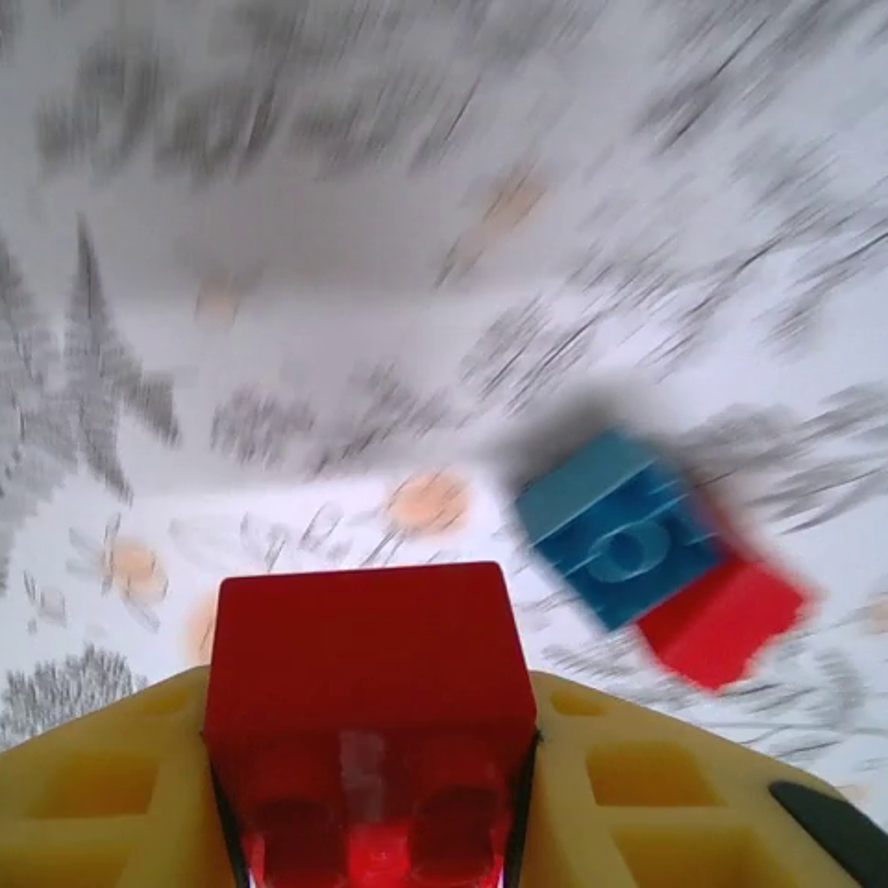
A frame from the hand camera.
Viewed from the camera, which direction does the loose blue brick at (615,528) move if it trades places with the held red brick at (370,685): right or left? left
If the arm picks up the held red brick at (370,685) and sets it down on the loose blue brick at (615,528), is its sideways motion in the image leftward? no
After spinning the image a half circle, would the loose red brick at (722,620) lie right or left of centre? left
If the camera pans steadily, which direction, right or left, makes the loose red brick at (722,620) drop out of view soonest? left
